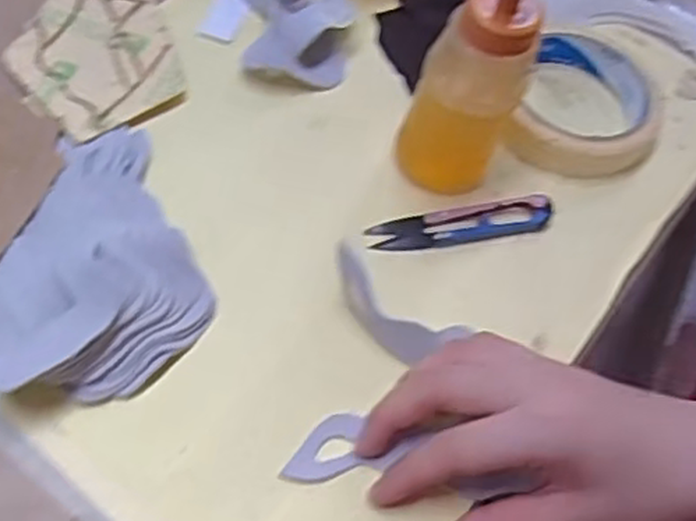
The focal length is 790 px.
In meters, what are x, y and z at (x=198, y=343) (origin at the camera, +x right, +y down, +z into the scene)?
(-0.073, 0.040, 0.377)

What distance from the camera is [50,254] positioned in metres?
0.360

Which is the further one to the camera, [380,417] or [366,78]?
[366,78]

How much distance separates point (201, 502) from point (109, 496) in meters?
0.040

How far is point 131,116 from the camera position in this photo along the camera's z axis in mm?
429

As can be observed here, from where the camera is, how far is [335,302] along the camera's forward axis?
0.407 meters

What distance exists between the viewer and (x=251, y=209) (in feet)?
1.368

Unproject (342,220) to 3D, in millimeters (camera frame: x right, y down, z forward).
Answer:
(-5, -21, 433)

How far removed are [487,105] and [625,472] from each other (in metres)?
0.174

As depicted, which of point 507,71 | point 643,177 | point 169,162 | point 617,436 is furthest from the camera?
point 643,177

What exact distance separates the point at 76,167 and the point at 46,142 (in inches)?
0.97

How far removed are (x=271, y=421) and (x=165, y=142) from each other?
0.545ft

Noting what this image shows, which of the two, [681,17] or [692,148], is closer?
[692,148]

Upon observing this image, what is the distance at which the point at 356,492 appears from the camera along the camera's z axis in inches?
14.08

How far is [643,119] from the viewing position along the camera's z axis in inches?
18.84

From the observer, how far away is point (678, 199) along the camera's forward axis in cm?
47.7

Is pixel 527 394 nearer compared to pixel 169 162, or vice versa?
pixel 527 394

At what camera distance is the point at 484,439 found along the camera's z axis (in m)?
0.334

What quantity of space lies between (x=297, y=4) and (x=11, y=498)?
32.8 cm

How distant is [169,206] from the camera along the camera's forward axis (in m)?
0.405

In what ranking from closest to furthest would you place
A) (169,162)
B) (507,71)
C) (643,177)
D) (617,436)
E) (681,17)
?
1. (617,436)
2. (507,71)
3. (169,162)
4. (643,177)
5. (681,17)

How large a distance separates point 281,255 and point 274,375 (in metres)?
0.063

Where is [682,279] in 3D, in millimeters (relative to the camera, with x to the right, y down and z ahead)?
(243, 14, 638)
